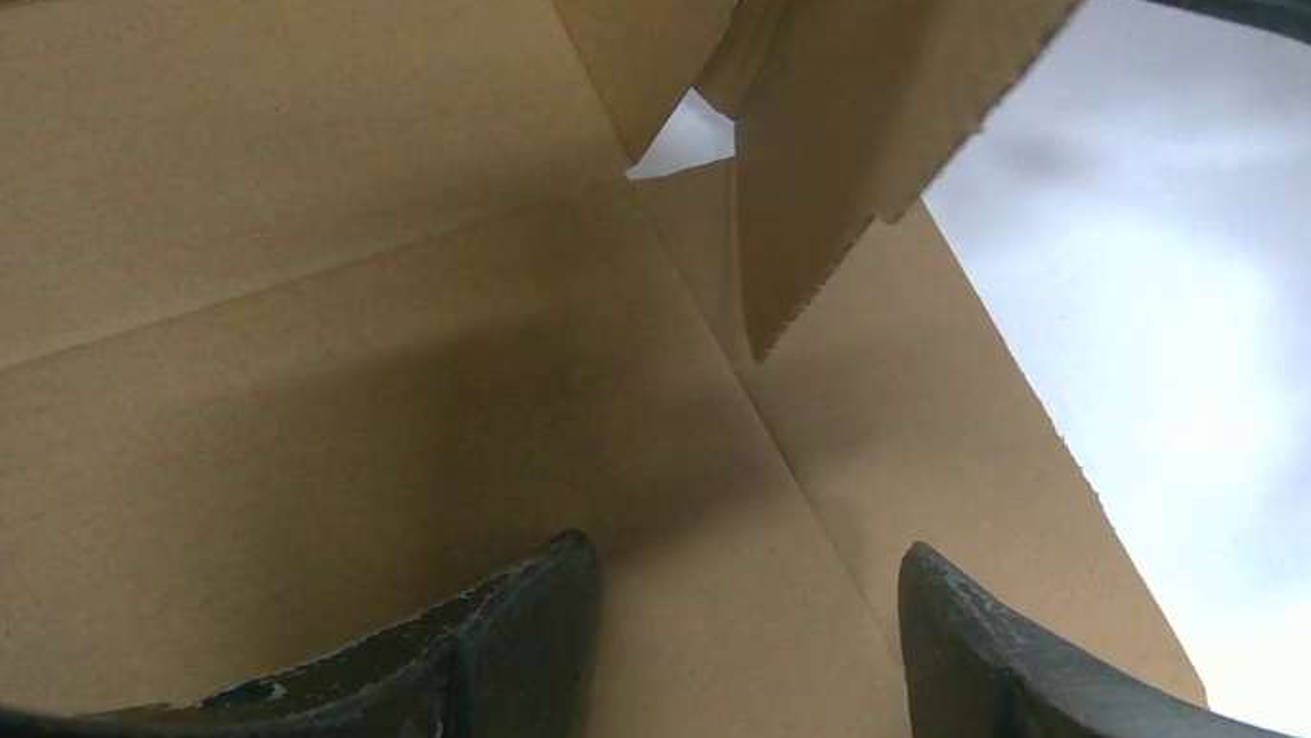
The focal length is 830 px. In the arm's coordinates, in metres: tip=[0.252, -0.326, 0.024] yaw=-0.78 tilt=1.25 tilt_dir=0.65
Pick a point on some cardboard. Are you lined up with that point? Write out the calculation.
Cardboard: at (360, 337)
Spot straight below the gripper: (719, 566)
Offset right in the picture ≈ -0.070 m
Offset up in the picture ≈ 0.035 m
Picture right, in the arm's axes = (cos(yaw), sin(yaw)) = (cos(-0.78), sin(-0.78)) = (0.711, -0.703)
Picture up, in the arm's axes = (-sin(yaw), cos(yaw)) = (0.703, 0.711)
Move = offset right * picture right + offset up * picture up = -0.070 * (0.711, -0.703) + 0.035 * (0.703, 0.711) = (-0.025, 0.074) m
Goal = tip + move = (0.252, -0.326) + (-0.025, 0.074) = (0.227, -0.252) m
Length of the move = sqrt((-0.025)^2 + 0.074^2) = 0.078 m
Lined up (within 0.02 m)? 0.078 >= 0.02, so no
